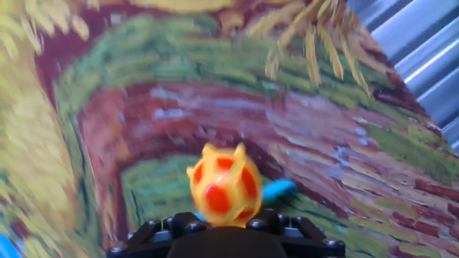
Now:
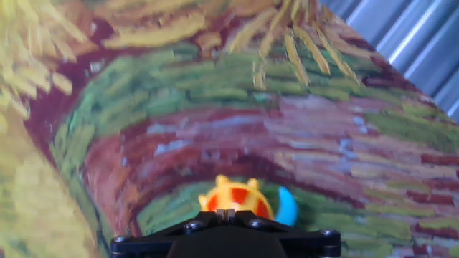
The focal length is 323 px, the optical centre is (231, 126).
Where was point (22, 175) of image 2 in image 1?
[20, 107]
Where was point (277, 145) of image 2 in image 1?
[274, 137]
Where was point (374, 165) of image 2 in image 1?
[365, 179]
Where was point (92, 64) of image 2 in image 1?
[112, 15]
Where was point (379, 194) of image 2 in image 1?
[364, 209]
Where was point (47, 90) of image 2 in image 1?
[65, 30]
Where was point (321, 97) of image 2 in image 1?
[328, 100]
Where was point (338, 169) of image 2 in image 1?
[329, 174]
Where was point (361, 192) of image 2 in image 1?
[346, 203]
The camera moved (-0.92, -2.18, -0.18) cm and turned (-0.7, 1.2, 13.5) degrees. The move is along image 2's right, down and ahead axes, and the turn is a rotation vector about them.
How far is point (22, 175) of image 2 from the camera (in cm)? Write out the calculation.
Match in image 1: (20, 107)
Lens distortion: small
Without the rotation = (20, 107) rotated by (0.7, -1.2, -13.5) degrees = (11, 154)
Parallax in y = 154 - 175 = -21 px
Pixels from centre = 154 - 126 = 28 px
Depth = (focal length * move down - pixels from centre * move ahead) / parallax = (323 * (-2.18) - 28 * (-0.18)) / (-21) = (-704.14 - (-5.04)) / (-21) = -699.1 / (-21) = 33.3 cm
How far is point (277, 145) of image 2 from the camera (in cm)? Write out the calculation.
Match in image 1: (274, 137)
Lens distortion: small
Without the rotation = (274, 137) rotated by (0.7, -1.2, -13.5) degrees = (268, 124)
Parallax in y = 124 - 145 = -21 px
Pixels from centre = 124 - 126 = -2 px
Depth = (focal length * move down - pixels from centre * move ahead) / parallax = (323 * (-2.18) - (-2) * (-0.18)) / (-21) = (-704.14 - 0.36) / (-21) = -704.5 / (-21) = 33.5 cm
